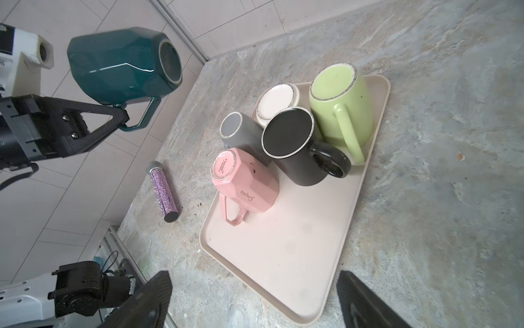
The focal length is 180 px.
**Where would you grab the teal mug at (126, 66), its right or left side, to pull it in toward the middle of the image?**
right

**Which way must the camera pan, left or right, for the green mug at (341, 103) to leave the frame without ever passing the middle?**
left

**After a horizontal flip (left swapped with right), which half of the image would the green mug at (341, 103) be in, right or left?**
left

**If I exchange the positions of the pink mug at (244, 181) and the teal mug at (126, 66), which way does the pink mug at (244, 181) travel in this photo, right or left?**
left

